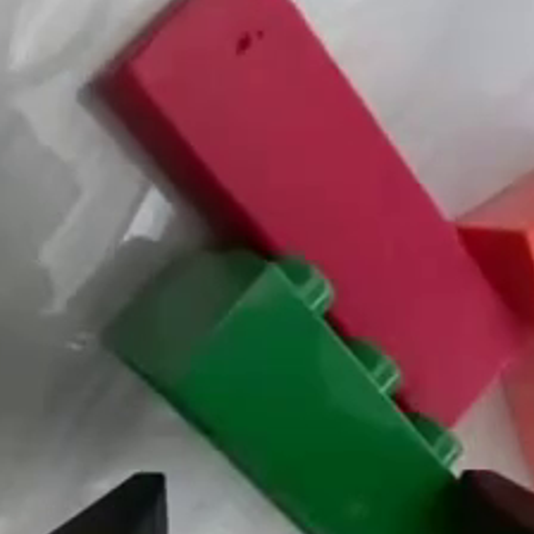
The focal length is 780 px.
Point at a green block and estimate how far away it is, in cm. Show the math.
Position in the image: (299, 432)
Opposite edges: (269, 502), (393, 373)
Span in the image = √((393 − 269)² + (502 − 373)²) = 179 px
Physical span ≈ 2.4 cm
Distance from the camera = focal length × physical span / span in the image = 780 × 2.4 / 179 = 10.5 cm
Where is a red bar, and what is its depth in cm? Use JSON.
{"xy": [306, 175], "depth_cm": 10.6}
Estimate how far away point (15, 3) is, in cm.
10.3
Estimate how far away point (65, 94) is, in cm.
10.8
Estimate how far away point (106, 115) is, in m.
0.110
